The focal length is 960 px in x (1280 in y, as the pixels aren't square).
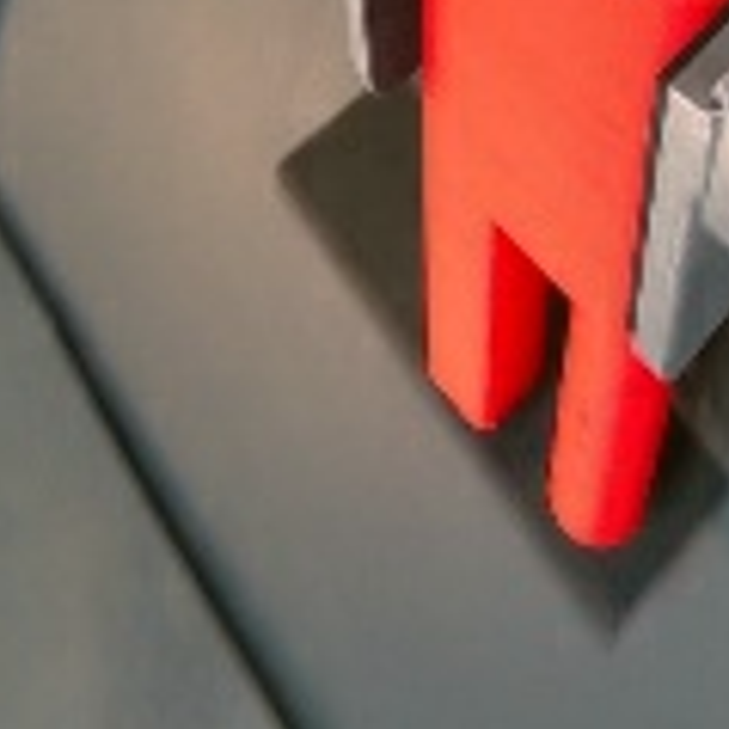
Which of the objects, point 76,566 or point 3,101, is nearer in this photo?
point 76,566

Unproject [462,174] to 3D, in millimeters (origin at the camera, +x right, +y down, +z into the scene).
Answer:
(17, -24, 161)

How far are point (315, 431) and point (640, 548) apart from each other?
0.120 metres

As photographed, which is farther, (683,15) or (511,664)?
(511,664)

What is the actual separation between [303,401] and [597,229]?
17.0 cm

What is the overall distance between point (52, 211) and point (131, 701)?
0.459 ft

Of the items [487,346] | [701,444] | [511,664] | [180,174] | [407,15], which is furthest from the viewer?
[180,174]

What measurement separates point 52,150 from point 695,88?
11.91 inches

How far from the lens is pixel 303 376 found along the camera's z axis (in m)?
0.297

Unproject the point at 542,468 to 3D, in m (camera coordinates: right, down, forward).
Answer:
(0.040, 0.017, 0.211)

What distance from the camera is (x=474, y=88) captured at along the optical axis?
14.8 cm

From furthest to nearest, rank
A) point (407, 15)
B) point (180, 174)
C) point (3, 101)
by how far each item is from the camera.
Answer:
point (3, 101) > point (180, 174) > point (407, 15)

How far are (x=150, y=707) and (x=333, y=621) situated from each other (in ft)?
0.207

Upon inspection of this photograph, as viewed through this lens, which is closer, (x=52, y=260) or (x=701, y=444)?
(x=701, y=444)

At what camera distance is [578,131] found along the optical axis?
13.2cm

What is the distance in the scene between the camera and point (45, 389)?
0.355 m

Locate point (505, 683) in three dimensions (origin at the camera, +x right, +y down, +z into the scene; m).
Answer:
(0.039, 0.066, 0.261)

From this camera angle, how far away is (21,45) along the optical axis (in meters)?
0.369

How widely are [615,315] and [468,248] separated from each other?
1.34 inches

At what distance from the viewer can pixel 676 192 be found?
11.1 cm

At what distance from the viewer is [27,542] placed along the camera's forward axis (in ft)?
1.107

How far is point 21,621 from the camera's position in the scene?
1.078ft

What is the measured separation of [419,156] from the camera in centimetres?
24.3
